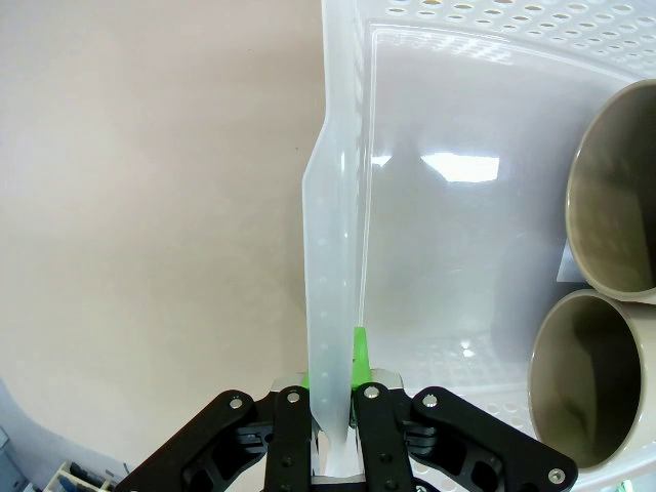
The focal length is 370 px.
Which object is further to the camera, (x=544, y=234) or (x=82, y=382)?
(x=82, y=382)

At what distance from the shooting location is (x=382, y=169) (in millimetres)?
168

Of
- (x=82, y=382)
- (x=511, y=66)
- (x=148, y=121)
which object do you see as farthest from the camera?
(x=82, y=382)

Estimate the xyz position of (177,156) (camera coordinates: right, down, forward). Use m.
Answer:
(-0.079, -0.050, 0.180)

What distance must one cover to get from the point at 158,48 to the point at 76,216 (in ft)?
0.397

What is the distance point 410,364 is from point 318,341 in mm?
125

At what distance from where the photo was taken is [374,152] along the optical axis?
165mm

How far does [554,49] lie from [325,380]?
0.177m

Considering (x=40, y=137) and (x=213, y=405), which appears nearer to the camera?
(x=213, y=405)

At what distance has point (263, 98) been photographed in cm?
16.5

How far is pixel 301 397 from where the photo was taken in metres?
0.101

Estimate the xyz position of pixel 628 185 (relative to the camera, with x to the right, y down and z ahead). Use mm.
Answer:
(163, -36, 151)

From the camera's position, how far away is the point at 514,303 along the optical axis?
18.6cm

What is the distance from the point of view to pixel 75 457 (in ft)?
1.124

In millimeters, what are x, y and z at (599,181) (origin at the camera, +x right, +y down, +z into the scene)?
(139, -35, 152)

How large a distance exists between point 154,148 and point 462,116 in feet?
0.518

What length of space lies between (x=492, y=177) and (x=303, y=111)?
95mm

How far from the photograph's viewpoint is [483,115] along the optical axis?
155mm

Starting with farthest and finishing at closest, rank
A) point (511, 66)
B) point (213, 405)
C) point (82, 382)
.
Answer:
point (82, 382) > point (511, 66) > point (213, 405)

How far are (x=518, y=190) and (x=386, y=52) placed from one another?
9.1 cm

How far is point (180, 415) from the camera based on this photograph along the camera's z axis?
0.260 m

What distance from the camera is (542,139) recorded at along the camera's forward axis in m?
0.156

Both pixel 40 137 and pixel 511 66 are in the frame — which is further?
pixel 40 137
